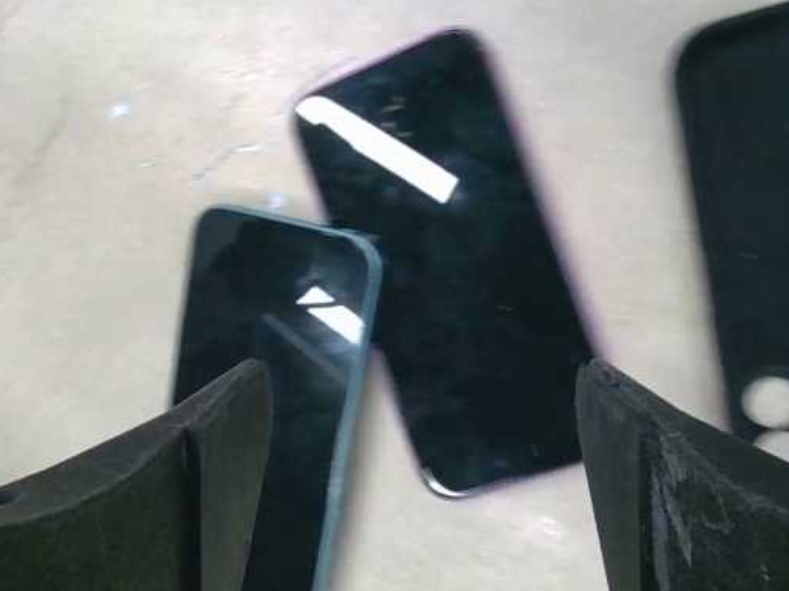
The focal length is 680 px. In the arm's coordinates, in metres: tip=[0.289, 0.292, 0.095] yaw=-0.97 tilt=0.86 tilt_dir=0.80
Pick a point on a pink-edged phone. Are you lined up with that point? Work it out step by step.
Pink-edged phone: at (443, 262)
Spot straight below the gripper: (479, 336)
Gap right in the picture ≈ -0.012 m
Gap up in the picture ≈ 0.024 m
Picture right, in the arm's axes = (cos(yaw), sin(yaw)) = (cos(-0.97), sin(-0.97)) = (0.565, -0.825)
Picture up, in the arm's axes = (-sin(yaw), cos(yaw)) = (0.825, 0.565)
Move = gap right × picture right + gap up × picture up = -0.012 × (0.565, -0.825) + 0.024 × (0.825, 0.565) = (0.013, 0.023) m
Target = tip + move = (0.289, 0.292) + (0.013, 0.023) = (0.302, 0.315) m
Length of the move = √(0.013² + 0.023²) = 0.026 m
Lined up (within 0.02 m)? 0.026 ≥ 0.02, so no
